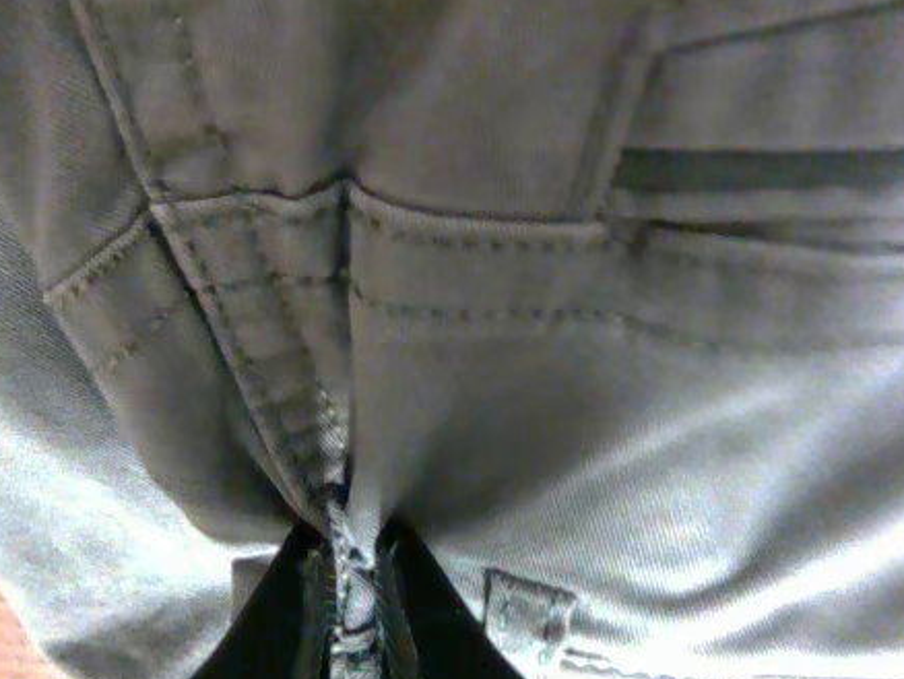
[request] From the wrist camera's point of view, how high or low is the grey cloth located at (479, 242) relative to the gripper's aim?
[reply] Up: 43 mm
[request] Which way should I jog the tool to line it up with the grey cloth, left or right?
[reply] Right
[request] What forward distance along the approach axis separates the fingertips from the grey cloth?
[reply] 12 mm
